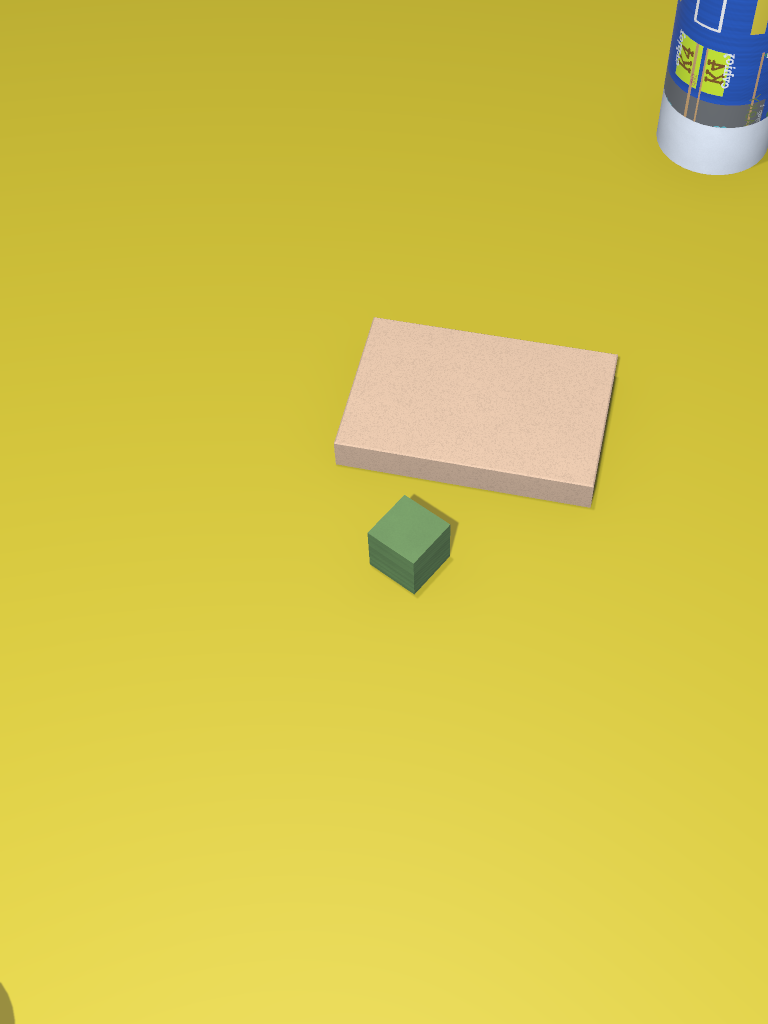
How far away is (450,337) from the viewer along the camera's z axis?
84.2 centimetres

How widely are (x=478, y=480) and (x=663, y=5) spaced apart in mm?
464

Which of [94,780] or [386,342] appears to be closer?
[94,780]

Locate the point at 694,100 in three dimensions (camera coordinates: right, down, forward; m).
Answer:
(0.199, -0.264, 0.903)

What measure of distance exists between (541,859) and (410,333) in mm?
326

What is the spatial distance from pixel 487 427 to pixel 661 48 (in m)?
0.388

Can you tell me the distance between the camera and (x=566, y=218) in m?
0.925

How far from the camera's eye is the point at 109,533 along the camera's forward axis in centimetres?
79.6

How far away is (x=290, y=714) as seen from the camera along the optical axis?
0.728m

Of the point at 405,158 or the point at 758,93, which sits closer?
the point at 758,93

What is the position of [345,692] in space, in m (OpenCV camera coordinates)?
(-0.020, 0.094, 0.735)

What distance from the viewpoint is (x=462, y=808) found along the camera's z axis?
696 mm

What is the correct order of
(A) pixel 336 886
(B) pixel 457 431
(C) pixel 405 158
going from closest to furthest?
(A) pixel 336 886
(B) pixel 457 431
(C) pixel 405 158

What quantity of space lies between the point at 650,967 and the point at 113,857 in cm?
26.2

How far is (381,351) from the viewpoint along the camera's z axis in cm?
83.7

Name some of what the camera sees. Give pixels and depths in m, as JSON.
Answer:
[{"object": "cube", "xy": [409, 544], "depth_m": 0.748}]

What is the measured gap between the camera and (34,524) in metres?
0.801

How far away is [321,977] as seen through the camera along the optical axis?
0.652 meters
